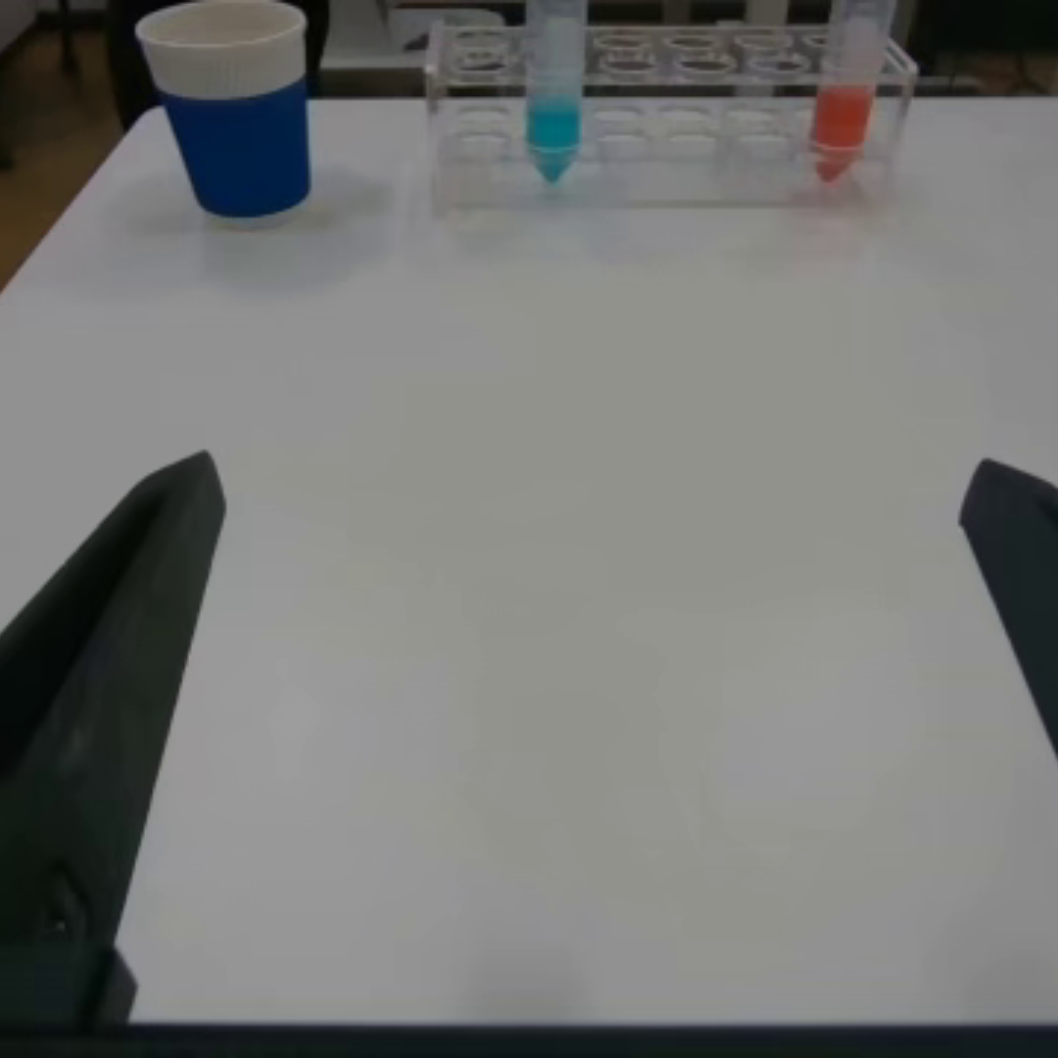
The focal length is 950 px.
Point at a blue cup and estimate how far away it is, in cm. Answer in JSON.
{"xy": [257, 148], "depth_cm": 45.9}
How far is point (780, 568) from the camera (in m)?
0.314
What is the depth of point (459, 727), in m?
0.270
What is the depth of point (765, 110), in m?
0.583
